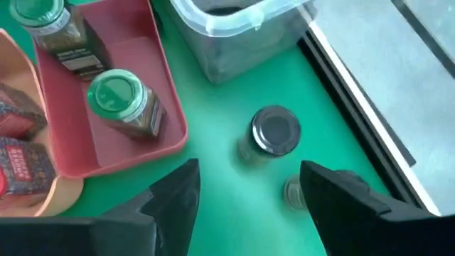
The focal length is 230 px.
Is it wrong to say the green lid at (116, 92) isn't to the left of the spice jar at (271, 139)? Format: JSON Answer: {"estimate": "yes"}
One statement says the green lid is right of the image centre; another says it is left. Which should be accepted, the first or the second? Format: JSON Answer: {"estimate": "the second"}
